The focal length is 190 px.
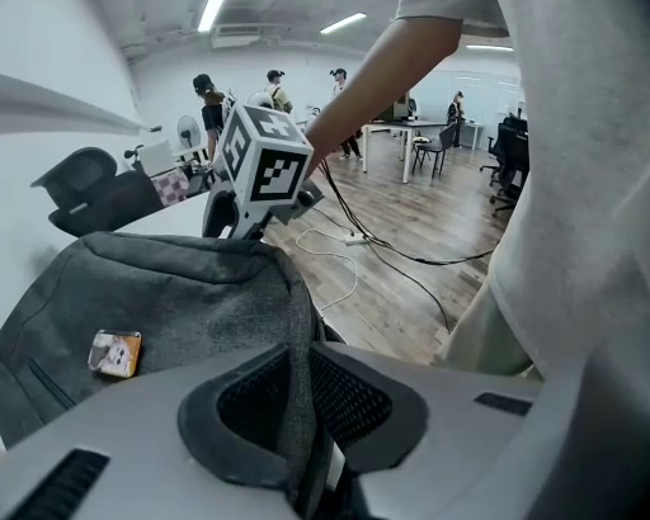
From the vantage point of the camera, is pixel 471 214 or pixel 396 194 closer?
pixel 471 214

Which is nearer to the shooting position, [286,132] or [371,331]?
[286,132]

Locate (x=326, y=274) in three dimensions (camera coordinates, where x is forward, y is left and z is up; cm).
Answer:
(132.4, -1.4, -10.1)

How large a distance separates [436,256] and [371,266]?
0.536 meters

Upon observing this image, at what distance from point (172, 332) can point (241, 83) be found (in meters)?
5.117

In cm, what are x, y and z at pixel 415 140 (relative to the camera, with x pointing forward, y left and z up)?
(261.4, -147.9, 184.9)

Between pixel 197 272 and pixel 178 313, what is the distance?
4.6 centimetres

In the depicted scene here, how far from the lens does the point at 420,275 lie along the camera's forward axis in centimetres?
128.3

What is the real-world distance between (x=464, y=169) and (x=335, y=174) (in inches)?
92.80

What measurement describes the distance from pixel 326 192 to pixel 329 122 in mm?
2259

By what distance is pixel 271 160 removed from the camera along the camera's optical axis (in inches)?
5.69

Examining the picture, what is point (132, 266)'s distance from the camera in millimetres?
161

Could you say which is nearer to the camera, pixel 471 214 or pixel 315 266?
pixel 315 266

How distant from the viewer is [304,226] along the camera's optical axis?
1773 mm

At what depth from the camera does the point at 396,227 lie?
1703 millimetres

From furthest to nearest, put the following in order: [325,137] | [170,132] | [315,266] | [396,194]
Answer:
[170,132], [396,194], [315,266], [325,137]

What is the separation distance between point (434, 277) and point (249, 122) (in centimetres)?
142.3

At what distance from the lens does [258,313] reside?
0.451 feet

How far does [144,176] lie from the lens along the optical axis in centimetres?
43.1

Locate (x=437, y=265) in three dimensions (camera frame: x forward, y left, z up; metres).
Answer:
(1.341, -0.827, -0.047)

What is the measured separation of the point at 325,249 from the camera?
4.977 ft

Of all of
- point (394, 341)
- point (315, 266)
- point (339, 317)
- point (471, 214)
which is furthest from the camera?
point (471, 214)

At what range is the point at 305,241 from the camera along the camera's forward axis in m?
1.601
